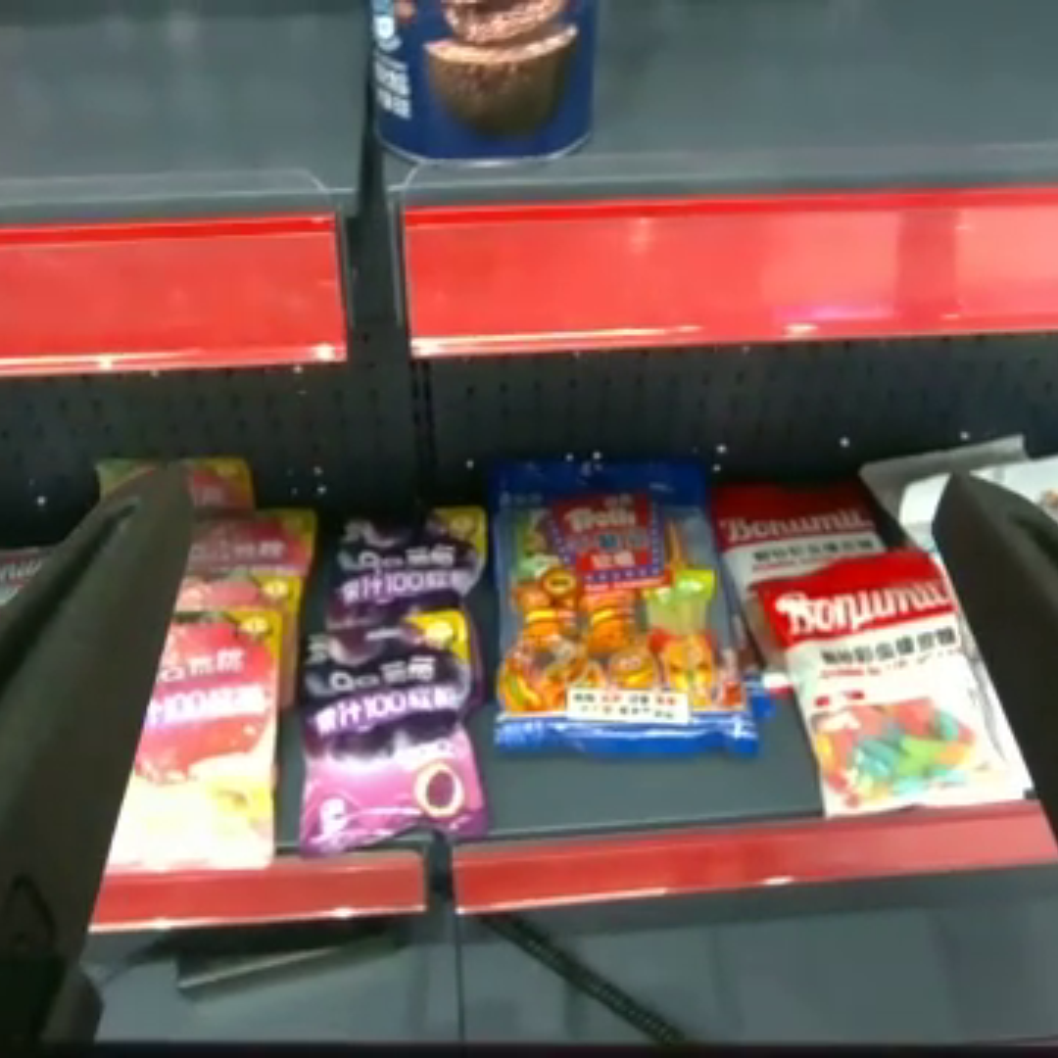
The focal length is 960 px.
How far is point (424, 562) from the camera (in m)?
0.69
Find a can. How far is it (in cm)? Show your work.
Position in the image: (483, 69)
Endpoints: (374, 80), (592, 80)
Size in the image = 592 - 374 = 218 px
True size ≈ 6.1 cm
Depth = focal length × true size / size in the image = 960 × 6.1 / 218 = 26.9 cm
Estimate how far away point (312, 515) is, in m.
0.72
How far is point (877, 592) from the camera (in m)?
0.65
